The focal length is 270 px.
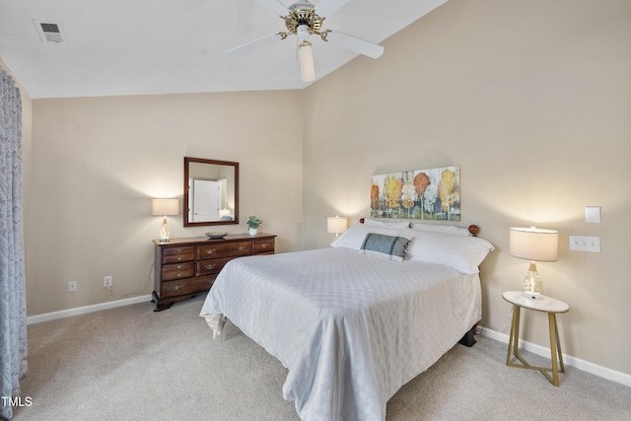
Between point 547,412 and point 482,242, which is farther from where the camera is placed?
point 482,242

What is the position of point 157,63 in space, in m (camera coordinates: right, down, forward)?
(-1.57, -1.45, 2.65)

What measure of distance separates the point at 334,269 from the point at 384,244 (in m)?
0.76

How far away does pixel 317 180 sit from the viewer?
15.1ft

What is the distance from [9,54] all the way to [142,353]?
254cm

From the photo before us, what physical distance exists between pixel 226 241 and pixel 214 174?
1074 millimetres

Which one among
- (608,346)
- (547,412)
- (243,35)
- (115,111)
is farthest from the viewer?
(115,111)

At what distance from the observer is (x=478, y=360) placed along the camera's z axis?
2201mm

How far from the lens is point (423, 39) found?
123 inches

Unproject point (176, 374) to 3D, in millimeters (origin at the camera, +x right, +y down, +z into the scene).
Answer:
(-1036, 1224, 2006)

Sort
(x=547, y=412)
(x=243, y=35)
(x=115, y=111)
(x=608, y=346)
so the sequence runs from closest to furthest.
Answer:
(x=547, y=412)
(x=608, y=346)
(x=243, y=35)
(x=115, y=111)

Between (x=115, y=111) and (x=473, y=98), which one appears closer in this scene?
(x=473, y=98)

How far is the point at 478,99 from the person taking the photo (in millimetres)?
2660

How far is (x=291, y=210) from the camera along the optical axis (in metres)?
4.83

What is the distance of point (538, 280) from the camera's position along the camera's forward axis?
6.98 ft

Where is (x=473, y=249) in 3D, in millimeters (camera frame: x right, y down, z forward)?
(1411, 352, 2391)

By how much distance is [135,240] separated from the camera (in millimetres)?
3432

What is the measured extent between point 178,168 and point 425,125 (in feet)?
10.6

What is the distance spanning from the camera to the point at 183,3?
1.93 metres

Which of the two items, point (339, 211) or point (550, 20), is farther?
point (339, 211)

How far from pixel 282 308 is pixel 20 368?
1948mm

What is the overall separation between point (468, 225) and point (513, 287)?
669mm

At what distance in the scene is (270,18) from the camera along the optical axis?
97.6 inches
